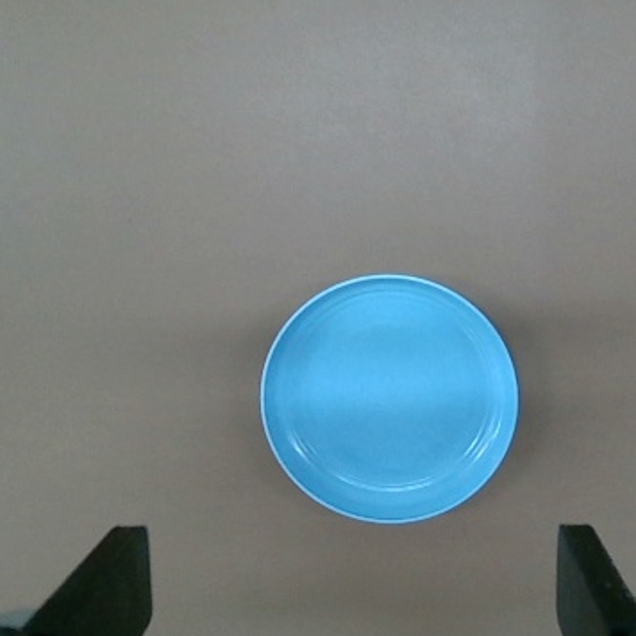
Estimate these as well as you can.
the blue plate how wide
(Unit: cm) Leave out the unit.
19.7
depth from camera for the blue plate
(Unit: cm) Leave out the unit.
55.0
